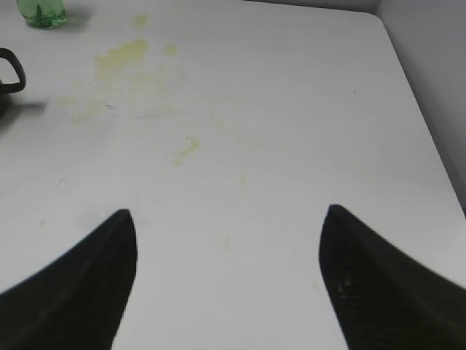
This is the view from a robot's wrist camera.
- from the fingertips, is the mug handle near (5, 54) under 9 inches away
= no
